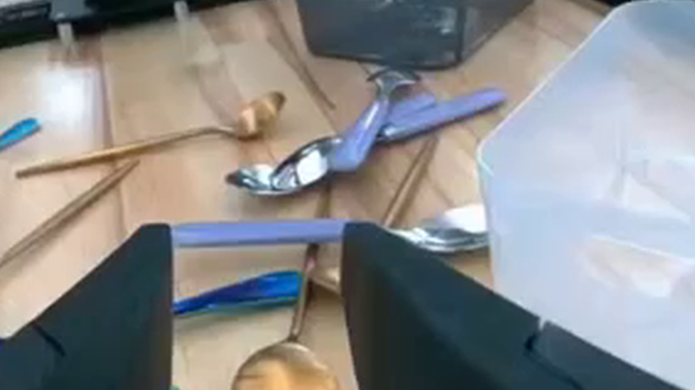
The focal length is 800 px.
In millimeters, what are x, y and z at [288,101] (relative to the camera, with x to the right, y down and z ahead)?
(-41, -63, 540)

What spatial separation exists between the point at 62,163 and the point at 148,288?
42.9 cm

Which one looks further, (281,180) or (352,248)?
(281,180)

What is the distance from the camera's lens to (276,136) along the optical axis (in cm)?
49.9

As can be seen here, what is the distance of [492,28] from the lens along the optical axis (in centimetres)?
60.0

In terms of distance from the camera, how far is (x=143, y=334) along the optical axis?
0.073 metres

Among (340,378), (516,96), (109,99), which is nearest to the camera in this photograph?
(340,378)

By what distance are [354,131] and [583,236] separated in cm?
18.4

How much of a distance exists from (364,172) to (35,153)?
0.215 metres

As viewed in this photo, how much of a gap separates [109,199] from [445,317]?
387 millimetres

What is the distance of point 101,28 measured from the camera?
690 millimetres

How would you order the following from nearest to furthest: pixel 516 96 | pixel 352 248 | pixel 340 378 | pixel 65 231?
pixel 352 248 < pixel 340 378 < pixel 65 231 < pixel 516 96

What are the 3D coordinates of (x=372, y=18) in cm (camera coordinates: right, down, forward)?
(1.6, -12.4, 56.0)

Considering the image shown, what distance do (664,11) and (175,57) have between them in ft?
1.175

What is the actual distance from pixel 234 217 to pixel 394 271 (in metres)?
0.333

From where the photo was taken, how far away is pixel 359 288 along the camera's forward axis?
10.5 cm

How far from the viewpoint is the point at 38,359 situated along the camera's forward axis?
2.56 inches

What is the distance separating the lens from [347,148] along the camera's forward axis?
43.1 cm

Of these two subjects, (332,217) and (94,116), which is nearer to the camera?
(332,217)

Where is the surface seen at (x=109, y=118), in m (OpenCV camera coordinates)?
(-0.165, -0.052, 0.535)

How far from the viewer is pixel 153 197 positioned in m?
0.442

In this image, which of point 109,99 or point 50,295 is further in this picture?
point 109,99

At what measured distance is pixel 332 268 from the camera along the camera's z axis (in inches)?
14.29
